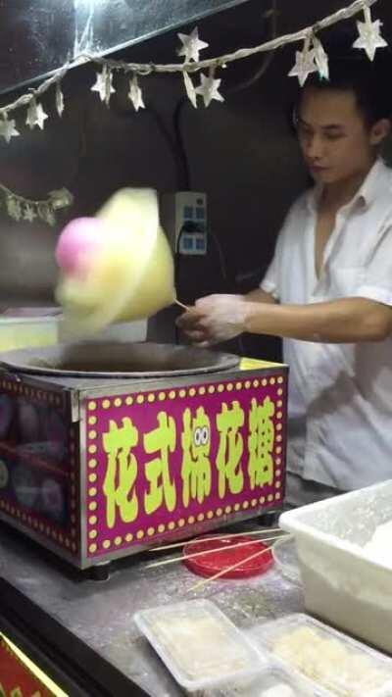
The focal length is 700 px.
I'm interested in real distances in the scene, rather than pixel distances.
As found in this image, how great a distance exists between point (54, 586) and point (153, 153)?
127 centimetres

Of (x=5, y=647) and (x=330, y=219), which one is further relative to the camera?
(x=330, y=219)

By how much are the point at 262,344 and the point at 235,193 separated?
17.5 inches

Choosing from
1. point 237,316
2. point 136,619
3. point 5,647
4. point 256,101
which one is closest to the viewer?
point 136,619

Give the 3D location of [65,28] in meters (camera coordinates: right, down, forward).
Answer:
(-0.24, -0.57, 1.27)

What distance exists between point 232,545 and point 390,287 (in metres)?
0.61

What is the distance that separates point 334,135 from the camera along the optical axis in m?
1.44

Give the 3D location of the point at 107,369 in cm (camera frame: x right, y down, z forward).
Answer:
(-15, 4, 123)

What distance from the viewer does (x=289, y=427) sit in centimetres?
163

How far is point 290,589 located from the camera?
0.93 m

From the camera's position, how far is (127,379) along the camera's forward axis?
956 mm

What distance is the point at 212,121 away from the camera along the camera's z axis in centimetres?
197

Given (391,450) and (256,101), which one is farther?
(256,101)

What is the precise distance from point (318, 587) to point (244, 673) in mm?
166

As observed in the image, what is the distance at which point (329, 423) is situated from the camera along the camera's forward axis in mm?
1520

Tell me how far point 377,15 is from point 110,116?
27.1 inches

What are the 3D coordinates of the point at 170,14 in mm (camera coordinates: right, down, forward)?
(-39, -496, 1046)

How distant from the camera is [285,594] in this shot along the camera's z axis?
35.9 inches

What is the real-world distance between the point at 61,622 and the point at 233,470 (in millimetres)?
333

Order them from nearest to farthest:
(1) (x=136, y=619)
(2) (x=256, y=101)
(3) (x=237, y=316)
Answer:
(1) (x=136, y=619)
(3) (x=237, y=316)
(2) (x=256, y=101)

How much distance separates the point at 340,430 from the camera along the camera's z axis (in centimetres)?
151

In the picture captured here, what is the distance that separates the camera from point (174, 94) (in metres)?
1.89

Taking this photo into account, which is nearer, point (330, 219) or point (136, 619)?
point (136, 619)
